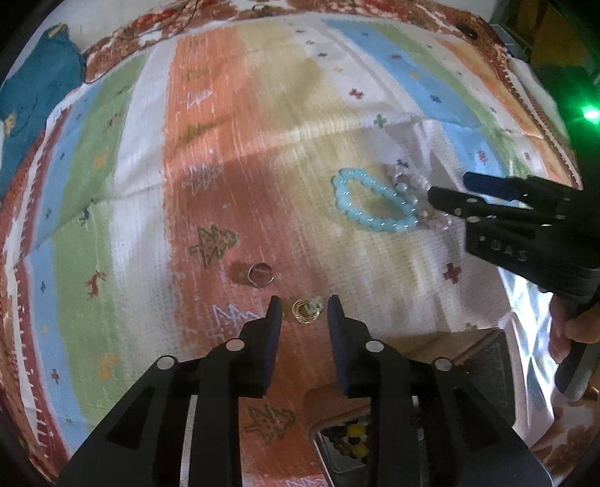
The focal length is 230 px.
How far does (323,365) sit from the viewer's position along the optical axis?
0.156m

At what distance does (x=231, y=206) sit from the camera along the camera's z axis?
7.34 inches

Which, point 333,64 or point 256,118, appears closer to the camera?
point 256,118

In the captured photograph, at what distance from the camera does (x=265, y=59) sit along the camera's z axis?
0.249 metres

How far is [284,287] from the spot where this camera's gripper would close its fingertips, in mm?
43

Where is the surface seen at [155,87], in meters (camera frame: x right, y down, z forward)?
(-0.220, -0.236, 0.225)

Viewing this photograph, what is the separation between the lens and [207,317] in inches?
6.14

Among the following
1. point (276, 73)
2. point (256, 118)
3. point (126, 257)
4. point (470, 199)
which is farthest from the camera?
point (276, 73)

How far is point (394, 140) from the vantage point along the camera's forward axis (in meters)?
0.212

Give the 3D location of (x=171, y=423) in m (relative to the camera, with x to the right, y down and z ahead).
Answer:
(-0.036, 0.047, 0.040)

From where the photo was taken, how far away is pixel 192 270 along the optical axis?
0.166m

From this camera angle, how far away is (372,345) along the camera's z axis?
0.071 meters

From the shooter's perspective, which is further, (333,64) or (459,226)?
(333,64)

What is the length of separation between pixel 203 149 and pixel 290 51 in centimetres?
22.5

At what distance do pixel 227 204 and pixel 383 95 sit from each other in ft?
0.764

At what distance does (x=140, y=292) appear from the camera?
0.512 ft

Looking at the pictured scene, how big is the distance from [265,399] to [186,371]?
0.107 meters

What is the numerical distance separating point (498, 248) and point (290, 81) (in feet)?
0.916

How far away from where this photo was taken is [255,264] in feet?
0.571

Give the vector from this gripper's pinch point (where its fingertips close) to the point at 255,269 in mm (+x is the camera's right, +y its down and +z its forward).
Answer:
(-37, -18, 42)

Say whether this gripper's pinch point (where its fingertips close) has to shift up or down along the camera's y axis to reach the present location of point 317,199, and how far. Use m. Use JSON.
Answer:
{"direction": "up", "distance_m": 0.075}

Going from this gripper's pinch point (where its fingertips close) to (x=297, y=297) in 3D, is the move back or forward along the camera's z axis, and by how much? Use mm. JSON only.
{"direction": "forward", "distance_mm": 39}

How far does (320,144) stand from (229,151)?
88mm

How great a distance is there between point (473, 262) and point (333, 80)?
0.867 ft

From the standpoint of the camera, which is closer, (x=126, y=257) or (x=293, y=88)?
(x=126, y=257)

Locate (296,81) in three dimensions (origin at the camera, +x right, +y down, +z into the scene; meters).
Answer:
(-0.010, -0.207, 0.233)

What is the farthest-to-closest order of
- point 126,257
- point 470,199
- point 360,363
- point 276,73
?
1. point 276,73
2. point 126,257
3. point 470,199
4. point 360,363
